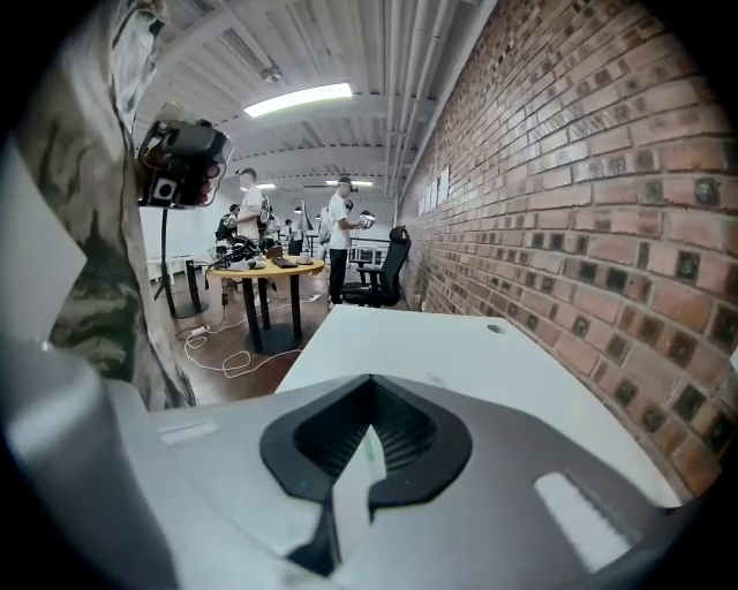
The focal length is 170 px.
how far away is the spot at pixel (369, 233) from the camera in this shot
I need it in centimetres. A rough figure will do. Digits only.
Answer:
483
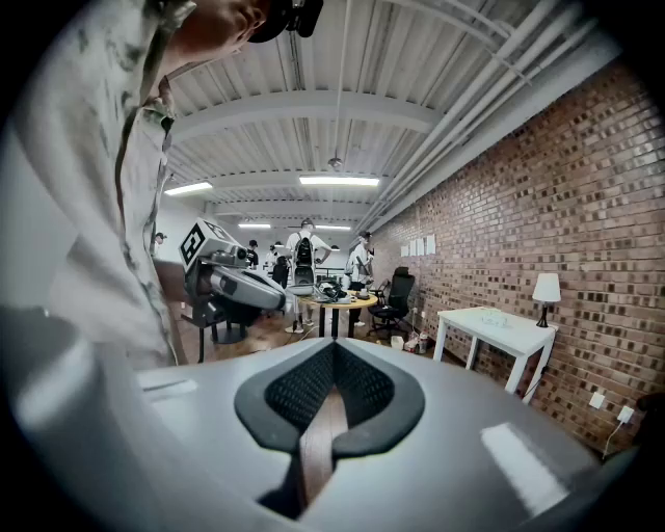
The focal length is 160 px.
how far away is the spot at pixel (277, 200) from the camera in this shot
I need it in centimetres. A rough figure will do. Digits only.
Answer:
411
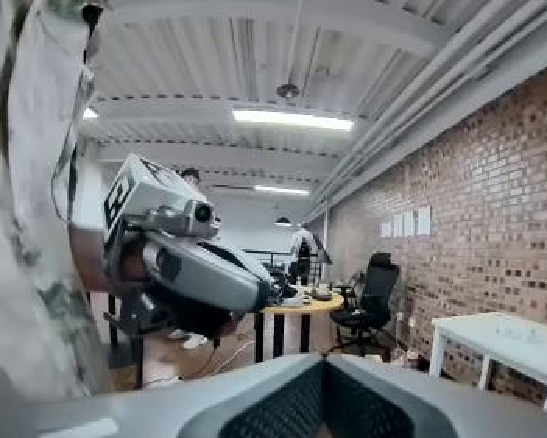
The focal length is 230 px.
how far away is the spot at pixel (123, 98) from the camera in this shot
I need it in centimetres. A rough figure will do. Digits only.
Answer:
297
